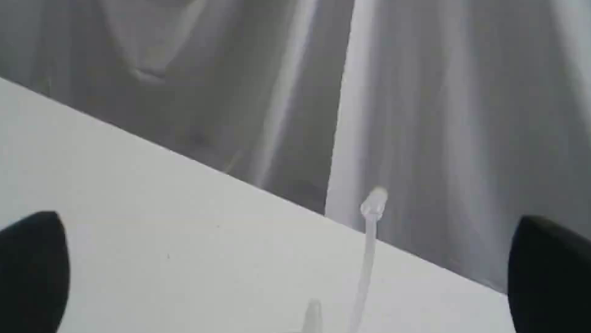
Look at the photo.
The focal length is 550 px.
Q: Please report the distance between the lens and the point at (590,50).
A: 639mm.
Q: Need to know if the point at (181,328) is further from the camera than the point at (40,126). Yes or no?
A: No.
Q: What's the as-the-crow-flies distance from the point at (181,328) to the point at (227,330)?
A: 37mm.
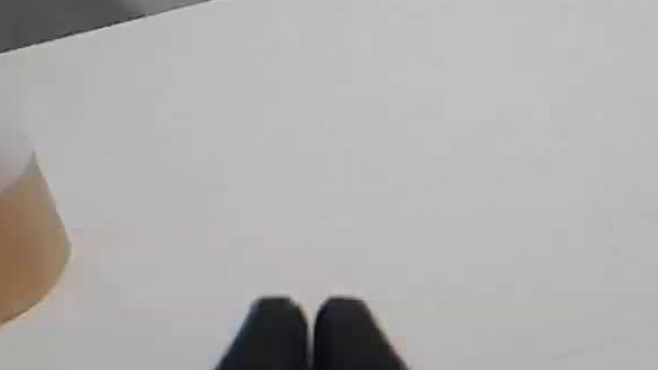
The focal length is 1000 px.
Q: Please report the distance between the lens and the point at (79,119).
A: 561mm.
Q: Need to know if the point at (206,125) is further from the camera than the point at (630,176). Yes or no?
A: Yes.
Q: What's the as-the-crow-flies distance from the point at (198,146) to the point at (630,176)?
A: 214mm.
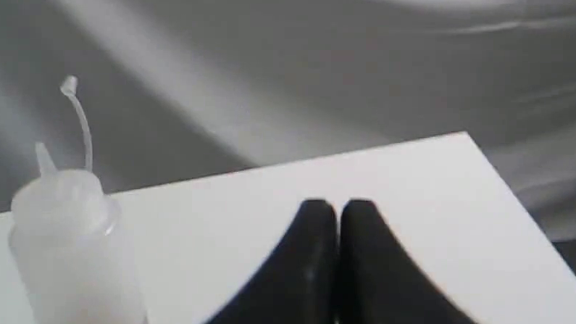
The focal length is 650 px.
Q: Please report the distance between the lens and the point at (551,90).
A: 1093mm.
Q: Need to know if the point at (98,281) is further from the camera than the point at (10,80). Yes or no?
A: No.
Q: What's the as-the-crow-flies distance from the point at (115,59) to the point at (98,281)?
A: 530mm.
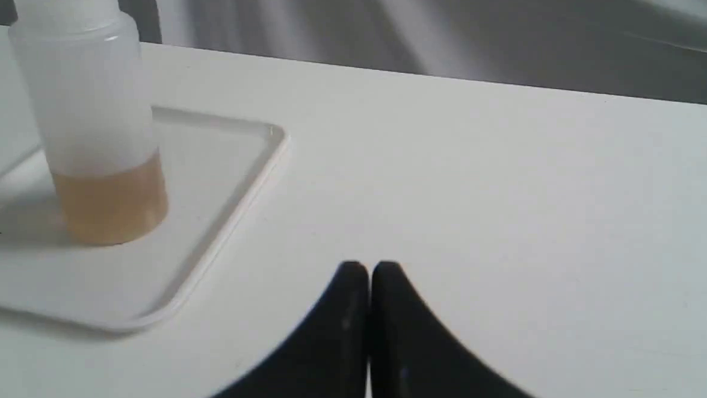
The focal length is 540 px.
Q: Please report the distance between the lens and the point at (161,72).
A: 623mm.
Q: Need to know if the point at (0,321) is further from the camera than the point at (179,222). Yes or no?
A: No.
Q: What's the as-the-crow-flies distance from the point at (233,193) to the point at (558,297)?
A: 262mm.
